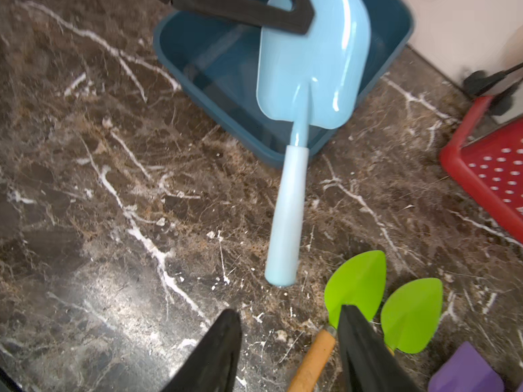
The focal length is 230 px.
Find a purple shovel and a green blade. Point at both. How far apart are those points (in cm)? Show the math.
Purple shovel: pixel (467, 374), depth ≈ 28.3 cm
Green blade: pixel (355, 286), depth ≈ 30.2 cm
Difference across the image ≈ 16.7 cm
Depth difference = 30.2 - 28.3 = 1.9 cm
Distance = √(difference across the image² + depth difference²) = √(16.7² + 1.9²) = 16.8 cm
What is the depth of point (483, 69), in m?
0.434
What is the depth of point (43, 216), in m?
0.266
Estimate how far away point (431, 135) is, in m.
0.400
